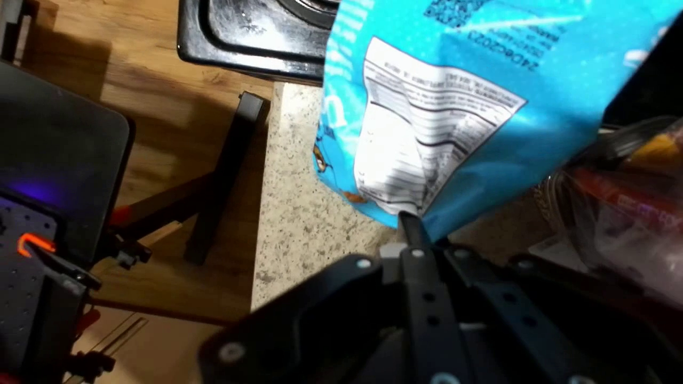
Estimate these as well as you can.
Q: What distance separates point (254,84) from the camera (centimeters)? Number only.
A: 128.1
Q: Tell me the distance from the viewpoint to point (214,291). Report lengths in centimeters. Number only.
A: 140.6
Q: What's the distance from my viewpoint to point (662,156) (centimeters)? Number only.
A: 25.5
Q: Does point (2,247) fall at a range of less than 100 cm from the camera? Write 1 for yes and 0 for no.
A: 1
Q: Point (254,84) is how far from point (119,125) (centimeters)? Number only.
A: 86.0
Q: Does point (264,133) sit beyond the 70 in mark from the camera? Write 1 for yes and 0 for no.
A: 0
